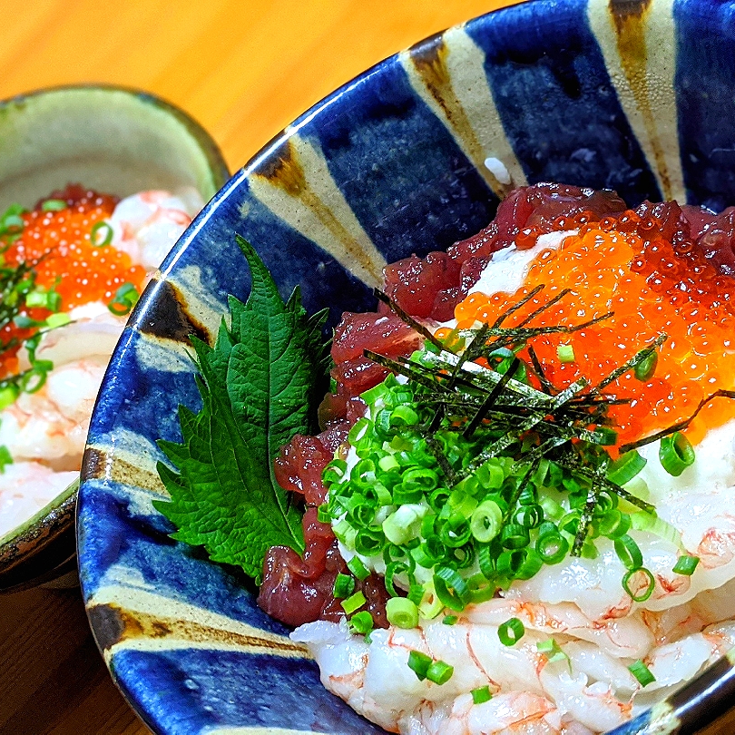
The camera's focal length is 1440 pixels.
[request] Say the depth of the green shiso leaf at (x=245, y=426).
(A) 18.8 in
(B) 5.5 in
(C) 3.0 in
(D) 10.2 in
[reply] (D) 10.2 in
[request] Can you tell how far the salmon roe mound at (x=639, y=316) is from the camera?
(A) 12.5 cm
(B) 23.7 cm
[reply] (B) 23.7 cm
